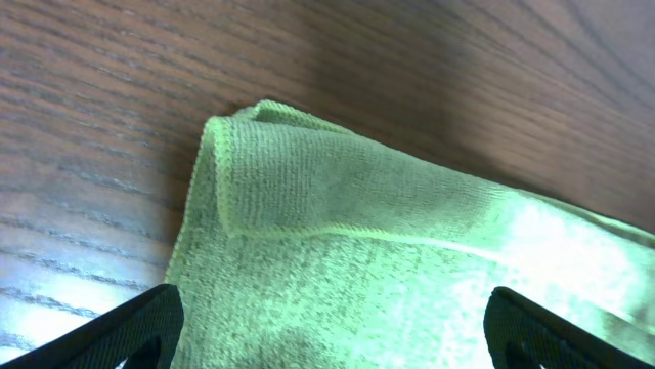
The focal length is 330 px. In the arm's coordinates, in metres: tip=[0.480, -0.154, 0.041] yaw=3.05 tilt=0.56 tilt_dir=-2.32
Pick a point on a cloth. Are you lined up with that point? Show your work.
Cloth: at (349, 246)
Where the gripper would land: (291, 265)
Offset right in the picture ≈ 0.025 m
Offset up in the picture ≈ 0.006 m
Picture right, in the arm's axes = (cos(yaw), sin(yaw)) = (cos(3.05), sin(3.05)) = (-0.996, 0.091)
Picture up, in the arm's axes = (-sin(yaw), cos(yaw)) = (-0.091, -0.996)
Move = offset right · picture right + offset up · picture up = 0.025 · (-0.996, 0.091) + 0.006 · (-0.091, -0.996) = (-0.025, -0.004) m
New position = tip + move = (0.480, -0.154) + (-0.025, -0.004) = (0.455, -0.158) m
Distance to move = √((-0.025)² + (-0.004)²) = 0.025 m
Lined up (within 0.02 m)? 0.025 ≥ 0.02, so no
